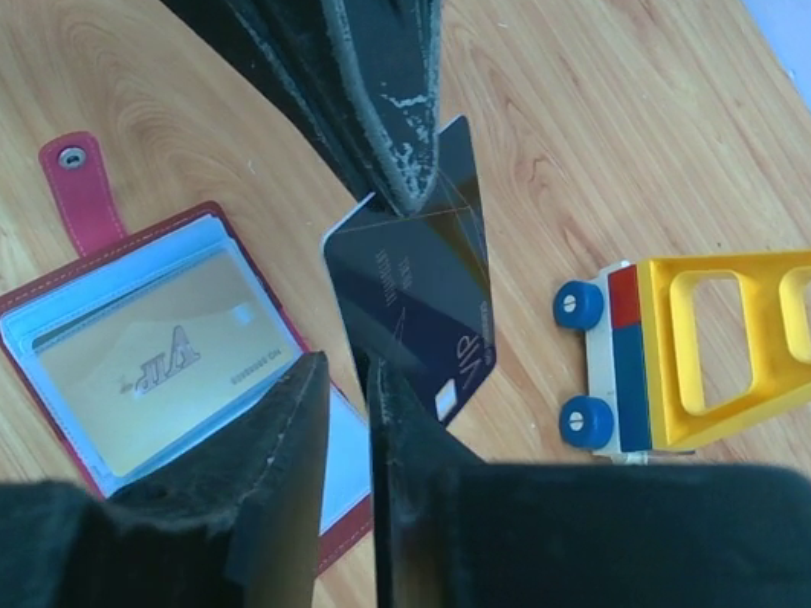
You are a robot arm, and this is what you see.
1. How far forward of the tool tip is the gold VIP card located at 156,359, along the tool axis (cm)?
Roughly 6.0 cm.
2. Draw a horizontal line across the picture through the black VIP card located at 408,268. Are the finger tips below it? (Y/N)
Y.
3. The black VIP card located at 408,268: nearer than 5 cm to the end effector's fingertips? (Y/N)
Y.
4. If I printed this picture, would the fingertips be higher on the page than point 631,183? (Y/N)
N.
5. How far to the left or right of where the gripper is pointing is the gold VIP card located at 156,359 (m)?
Left 0.078 m.
